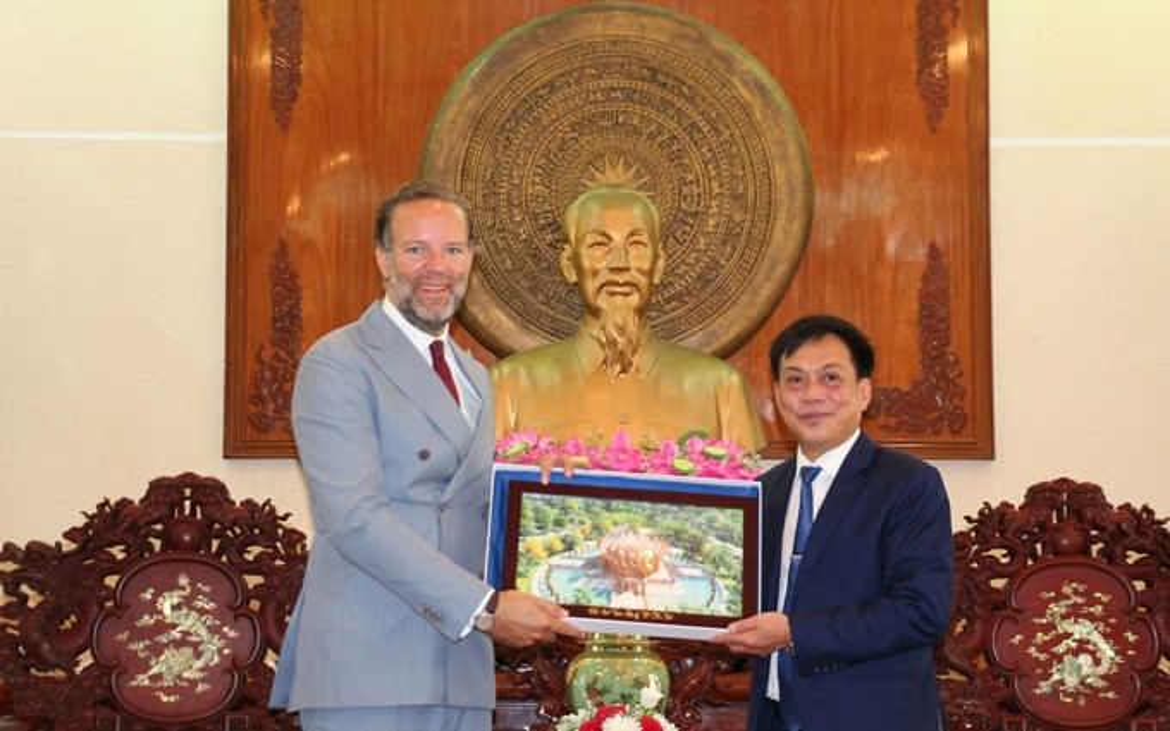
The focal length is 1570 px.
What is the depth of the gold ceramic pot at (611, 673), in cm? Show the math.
Opposite edges: (565, 673), (669, 673)
Actual size ~ 20.1 cm
Size in pixels = 669 - 565 = 104 px
Distance = focal length * actual size / size in pixels = 1570 * 20.1 / 104 = 303.4 cm
